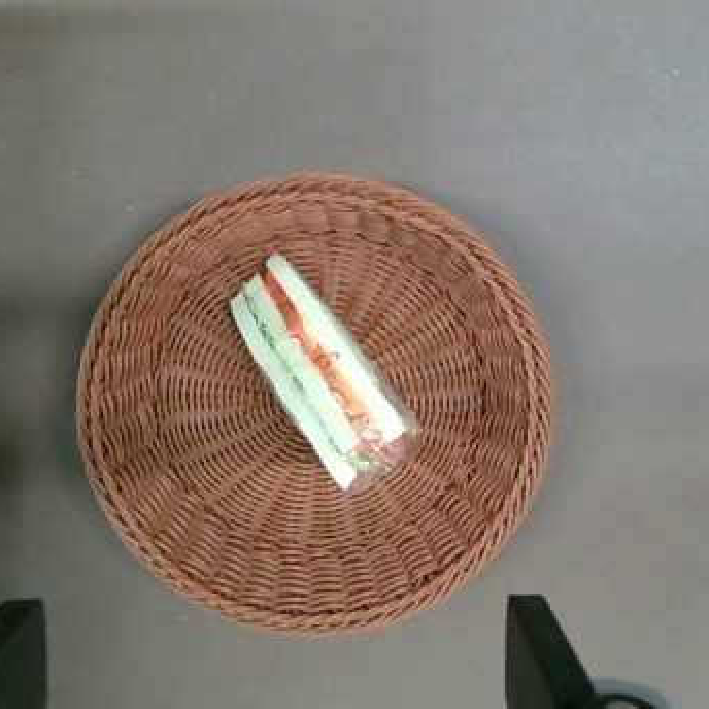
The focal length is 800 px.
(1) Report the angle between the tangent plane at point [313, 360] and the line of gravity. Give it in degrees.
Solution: Roughly 48°.
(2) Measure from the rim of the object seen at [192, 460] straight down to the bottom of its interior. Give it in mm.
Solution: Roughly 43 mm.
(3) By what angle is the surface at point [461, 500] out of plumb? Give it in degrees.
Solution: Roughly 41°.
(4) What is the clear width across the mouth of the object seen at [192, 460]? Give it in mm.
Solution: Roughly 273 mm.
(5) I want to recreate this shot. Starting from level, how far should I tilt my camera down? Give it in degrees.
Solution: Roughly 78°.
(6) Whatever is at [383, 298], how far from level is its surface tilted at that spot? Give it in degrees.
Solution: Roughly 5°.
